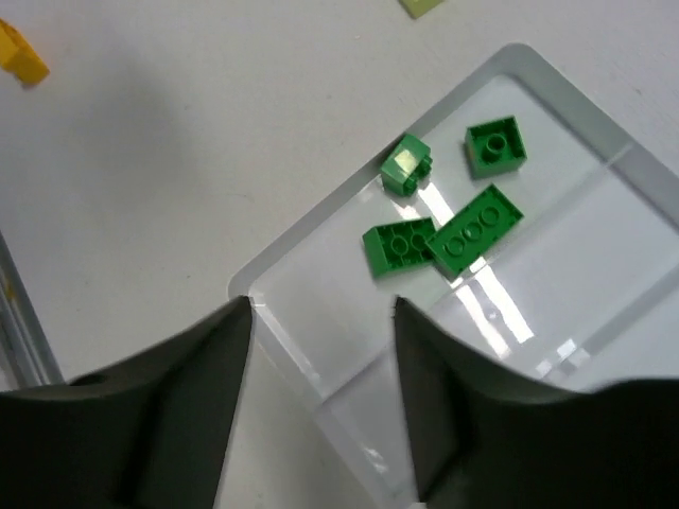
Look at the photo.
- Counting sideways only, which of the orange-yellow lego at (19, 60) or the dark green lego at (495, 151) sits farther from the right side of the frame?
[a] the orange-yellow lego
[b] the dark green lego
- [a]
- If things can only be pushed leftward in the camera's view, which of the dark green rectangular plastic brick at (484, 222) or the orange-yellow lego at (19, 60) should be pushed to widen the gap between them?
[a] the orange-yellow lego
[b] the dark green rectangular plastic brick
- [a]
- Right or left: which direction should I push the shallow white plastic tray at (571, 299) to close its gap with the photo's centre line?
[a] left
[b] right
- [a]
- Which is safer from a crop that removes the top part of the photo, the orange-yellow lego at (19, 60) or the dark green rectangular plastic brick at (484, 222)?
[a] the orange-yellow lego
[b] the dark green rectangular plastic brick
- [b]
